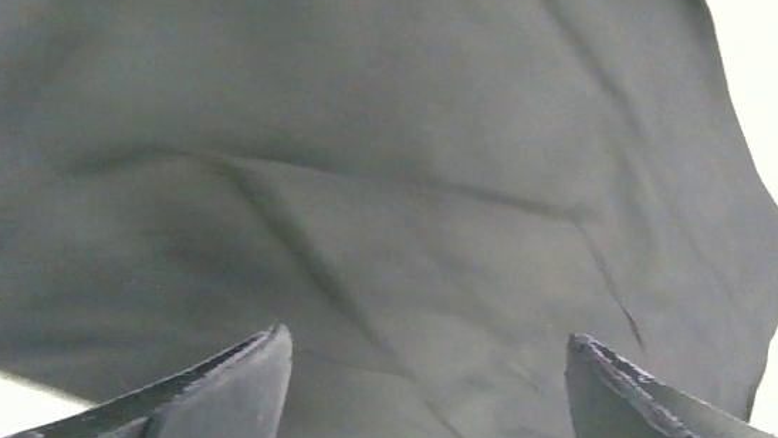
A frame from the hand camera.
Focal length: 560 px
Input: How much space is there between your fingertips and the dark fabric at (393, 188), in cm? Answer in JSON.
Output: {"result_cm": 13.3}
